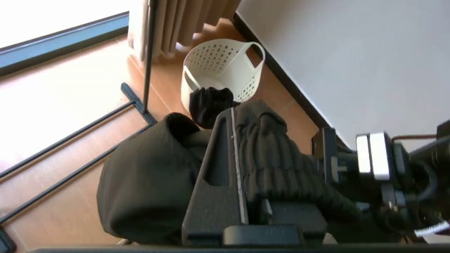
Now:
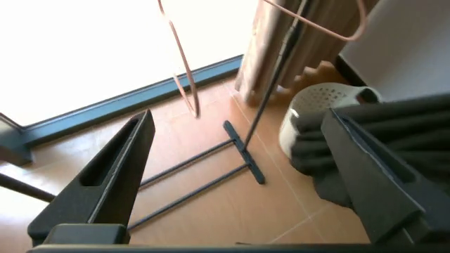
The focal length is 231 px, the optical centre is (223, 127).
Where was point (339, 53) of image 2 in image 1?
[236, 11]
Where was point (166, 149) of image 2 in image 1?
[53, 119]
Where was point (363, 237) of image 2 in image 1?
hidden
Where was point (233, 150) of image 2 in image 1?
[133, 112]
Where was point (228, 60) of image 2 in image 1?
[118, 16]
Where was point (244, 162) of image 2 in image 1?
[147, 124]
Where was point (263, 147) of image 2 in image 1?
[166, 108]
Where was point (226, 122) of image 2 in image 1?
[124, 85]
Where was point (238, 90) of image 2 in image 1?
[132, 48]
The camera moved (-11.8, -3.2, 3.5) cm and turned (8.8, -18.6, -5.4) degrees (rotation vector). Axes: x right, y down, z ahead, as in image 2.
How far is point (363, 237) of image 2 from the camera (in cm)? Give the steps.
Match in image 1: hidden, so can't triangulate
Depth by eye ≈ 118.7 cm
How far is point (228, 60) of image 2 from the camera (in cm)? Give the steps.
Match in image 1: (118, 16)
Lens distortion: small
Without the rotation = (118, 16) rotated by (-8.8, 18.6, 5.4) degrees = (210, 59)
Shift in x = 210 - 228 = -18 px
Pixels from centre = 210 - 223 = -13 px
Depth = (focal length × move right - pixels from centre × move ahead) / shift = (231 × (-11.8) - (-13) × 3.5) / (-18) = (-2725.8 - (-45.5)) / (-18) = -2680.3 / (-18) = 148.9 cm
